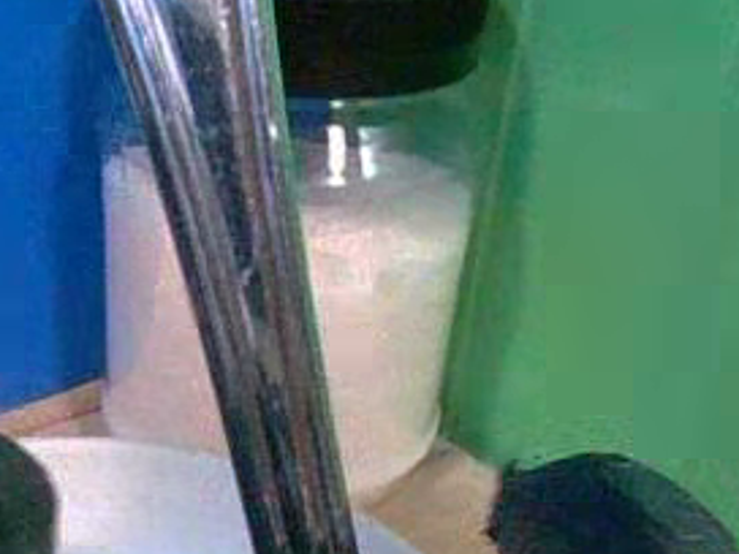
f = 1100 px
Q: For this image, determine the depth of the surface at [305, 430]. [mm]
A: approx. 80 mm
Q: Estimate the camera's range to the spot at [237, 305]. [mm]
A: approx. 79 mm
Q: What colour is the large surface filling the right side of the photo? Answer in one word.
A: Green
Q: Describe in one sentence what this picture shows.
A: A clear jar with a black lid holds a pale substance behind shiny metal handles, with a white round object below and blue and green surfaces on either side.
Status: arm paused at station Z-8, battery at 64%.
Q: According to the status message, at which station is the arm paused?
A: Station Z-8
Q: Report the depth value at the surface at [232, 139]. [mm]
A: approx. 78 mm
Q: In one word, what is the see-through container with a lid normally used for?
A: Storage
